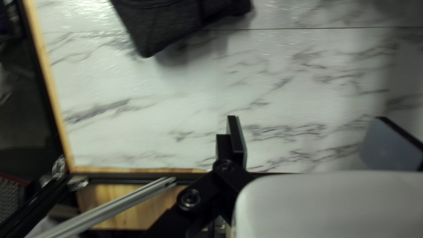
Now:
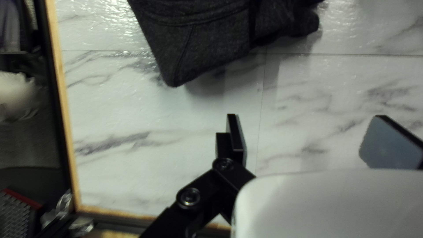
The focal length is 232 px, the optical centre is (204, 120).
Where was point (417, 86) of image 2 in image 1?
[326, 50]
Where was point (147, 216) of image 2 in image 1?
[134, 169]
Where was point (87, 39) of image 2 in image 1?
[66, 22]
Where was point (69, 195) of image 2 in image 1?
[62, 159]
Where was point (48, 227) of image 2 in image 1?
[47, 186]
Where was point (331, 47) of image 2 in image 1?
[264, 23]
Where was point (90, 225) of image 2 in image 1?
[85, 181]
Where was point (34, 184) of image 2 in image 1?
[19, 162]
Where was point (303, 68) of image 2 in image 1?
[245, 40]
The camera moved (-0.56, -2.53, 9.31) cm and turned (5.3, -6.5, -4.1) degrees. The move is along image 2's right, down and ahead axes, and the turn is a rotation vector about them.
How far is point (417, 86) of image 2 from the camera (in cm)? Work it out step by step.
Same point in image 1: (326, 50)
Lens distortion: small
With the camera's turn undone = (326, 50) rotated by (-5.3, 6.5, 4.1) degrees = (363, 79)
Parallax in x = 363 - 417 = -54 px
Pixels from centre = 363 - 204 = 159 px
Depth = (focal length × move right - pixels from centre × move ahead) / parallax = (232 × (-0.56) - 159 × 9.31) / (-54) = (-129.92 - 1480.29) / (-54) = -1610.21 / (-54) = 29.8 cm
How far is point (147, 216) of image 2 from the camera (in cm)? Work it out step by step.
Same point in image 1: (134, 169)
Lens distortion: small
With the camera's turn undone = (134, 169) rotated by (-5.3, 6.5, 4.1) degrees = (157, 186)
Parallax in y = 186 - 216 = -30 px
Pixels from centre = 186 - 120 = 66 px
Depth = (focal length × move down - pixels from centre × move ahead) / parallax = (232 × (-2.53) - 66 × 9.31) / (-30) = (-586.96 - 614.46) / (-30) = -1201.42 / (-30) = 40.0 cm
